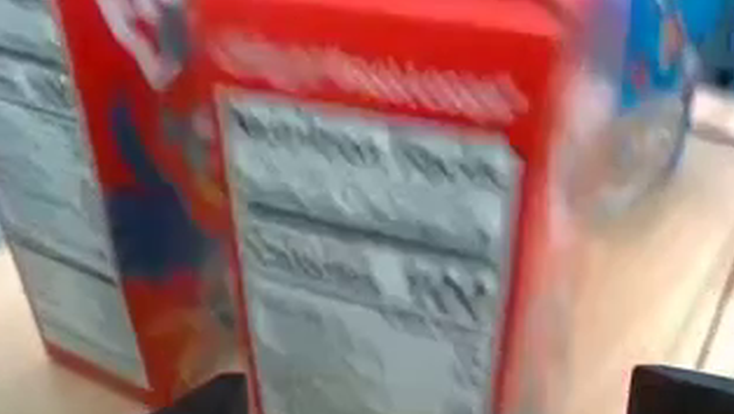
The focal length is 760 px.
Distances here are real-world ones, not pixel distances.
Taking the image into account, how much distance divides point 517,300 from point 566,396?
11.6cm

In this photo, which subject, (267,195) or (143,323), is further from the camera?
(143,323)

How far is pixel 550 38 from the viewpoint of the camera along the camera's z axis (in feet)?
0.240

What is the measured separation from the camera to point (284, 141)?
9.2 centimetres

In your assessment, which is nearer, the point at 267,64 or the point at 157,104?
the point at 267,64

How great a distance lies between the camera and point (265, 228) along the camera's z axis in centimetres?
10.0

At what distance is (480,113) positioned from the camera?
80mm

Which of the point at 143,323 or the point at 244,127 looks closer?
the point at 244,127

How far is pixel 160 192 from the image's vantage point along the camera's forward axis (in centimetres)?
16.4

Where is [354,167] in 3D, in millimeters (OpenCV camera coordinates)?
(-2, -4, 89)

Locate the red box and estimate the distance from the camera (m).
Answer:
[396, 207], 0.090 m

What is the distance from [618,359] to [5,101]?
6.43 inches

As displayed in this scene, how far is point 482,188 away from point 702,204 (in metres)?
0.219

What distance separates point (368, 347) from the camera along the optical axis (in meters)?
0.102

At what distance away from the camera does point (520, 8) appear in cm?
7.6

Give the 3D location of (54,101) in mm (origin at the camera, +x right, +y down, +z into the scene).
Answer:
(-59, -20, 146)

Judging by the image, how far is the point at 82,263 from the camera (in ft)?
0.552
